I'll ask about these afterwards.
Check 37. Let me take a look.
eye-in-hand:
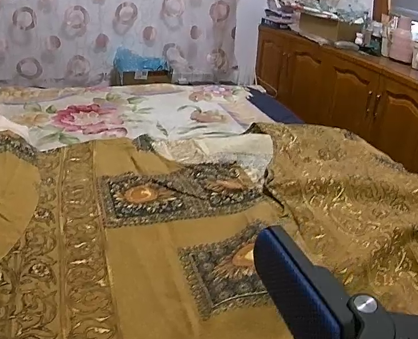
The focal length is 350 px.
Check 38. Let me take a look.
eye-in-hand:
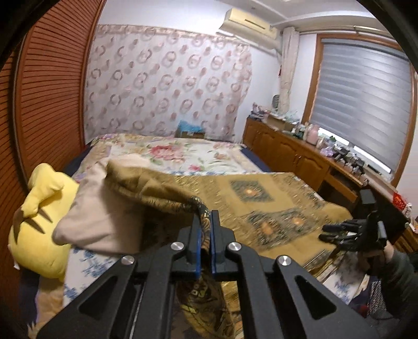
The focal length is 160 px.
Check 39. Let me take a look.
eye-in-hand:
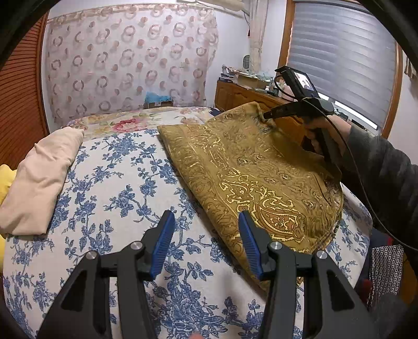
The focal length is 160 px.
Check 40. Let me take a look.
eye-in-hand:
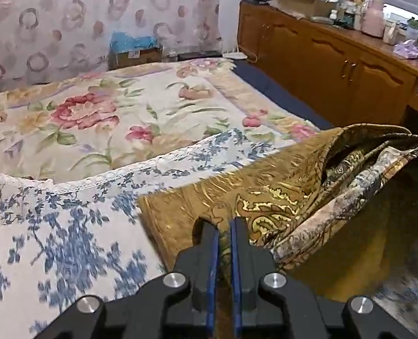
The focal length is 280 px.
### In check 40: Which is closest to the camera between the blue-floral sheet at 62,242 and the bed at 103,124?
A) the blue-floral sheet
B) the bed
A

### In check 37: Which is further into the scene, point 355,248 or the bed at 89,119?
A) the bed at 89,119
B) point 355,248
A

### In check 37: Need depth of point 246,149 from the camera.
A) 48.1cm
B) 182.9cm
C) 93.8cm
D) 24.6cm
A

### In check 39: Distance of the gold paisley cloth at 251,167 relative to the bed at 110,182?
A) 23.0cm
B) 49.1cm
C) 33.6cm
A

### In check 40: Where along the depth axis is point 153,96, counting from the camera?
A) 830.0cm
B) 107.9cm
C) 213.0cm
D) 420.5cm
B

